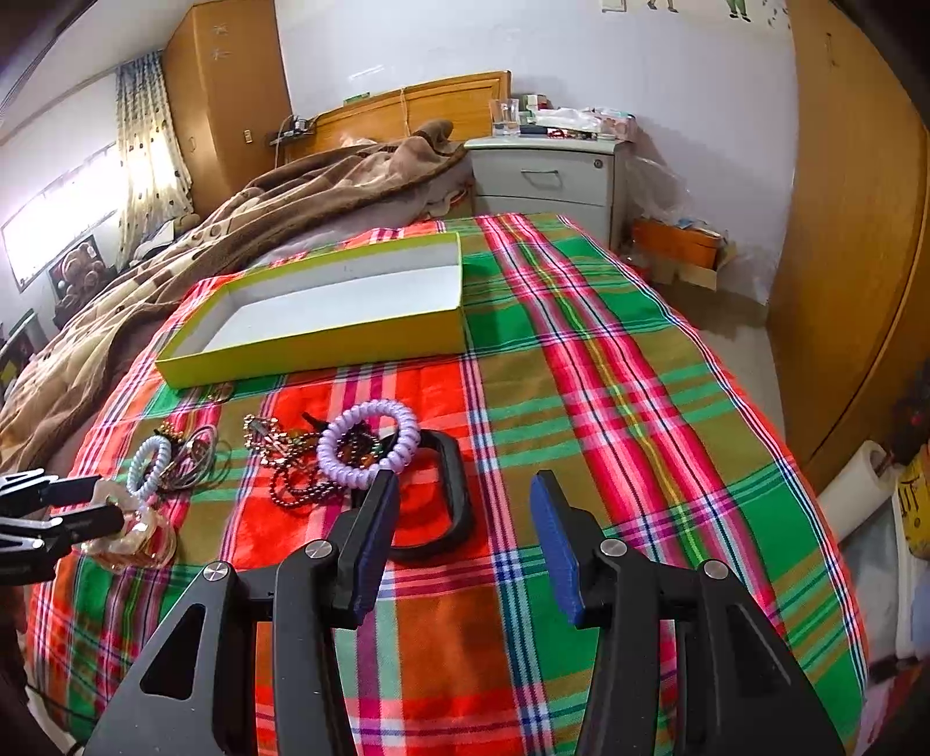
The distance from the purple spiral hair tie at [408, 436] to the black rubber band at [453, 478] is 2.7 centimetres.
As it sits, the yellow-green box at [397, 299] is 3.1 centimetres tall.
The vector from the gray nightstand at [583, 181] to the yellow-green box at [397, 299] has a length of 72.2 centimetres.
